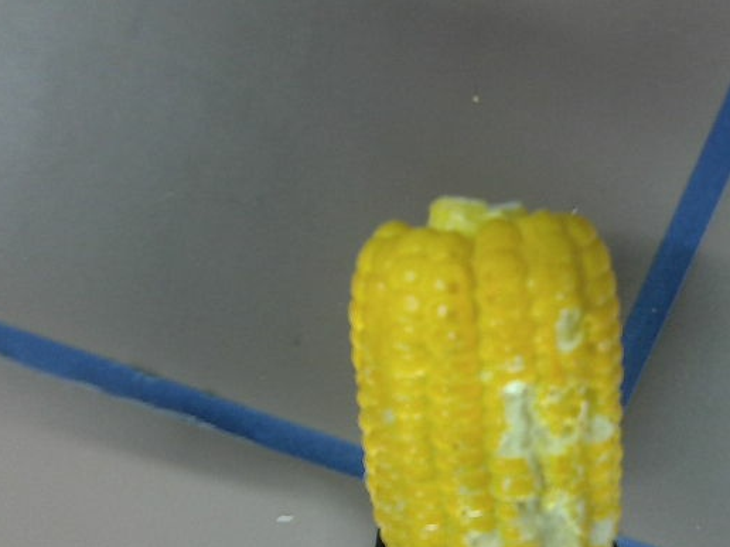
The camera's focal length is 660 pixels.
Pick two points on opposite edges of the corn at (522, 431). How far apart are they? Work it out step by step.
Physical span ≈ 4.7 cm
Edges: (362, 431), (618, 431)
Span in the image = 618 − 362 = 256 px
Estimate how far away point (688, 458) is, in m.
0.195
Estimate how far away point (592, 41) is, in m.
0.170
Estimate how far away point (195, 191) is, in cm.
17.7
